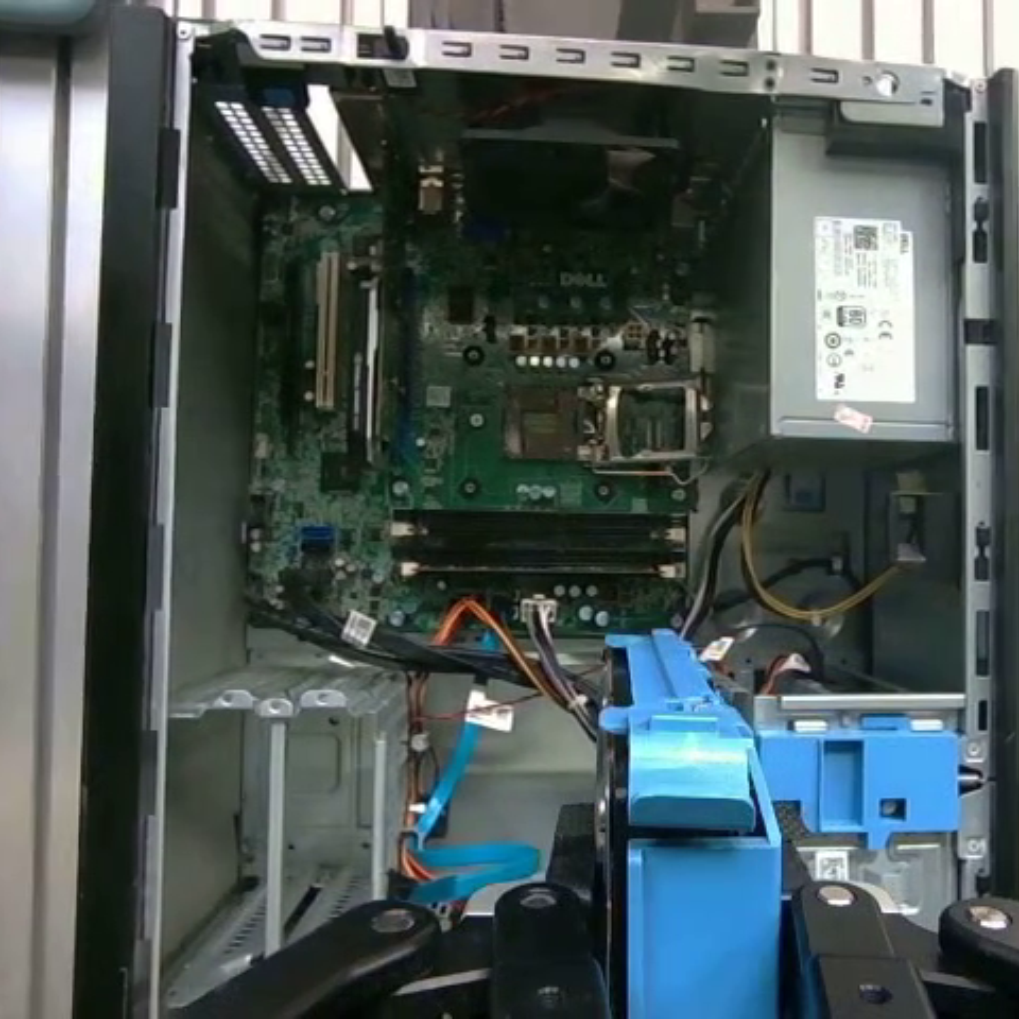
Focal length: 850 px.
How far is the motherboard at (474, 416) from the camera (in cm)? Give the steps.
Physical span ≈ 24.7 cm
Edge pixels: (256, 407), (706, 426)
Apparent span = sqrt((706 - 256)^2 + (426 - 407)^2) = 450 px
Distance from the camera = focal length * physical span / apparent span = 850 * 24.7 / 450 = 46.7 cm
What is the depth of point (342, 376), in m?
0.463
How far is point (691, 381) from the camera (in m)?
0.474
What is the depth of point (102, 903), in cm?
29.9
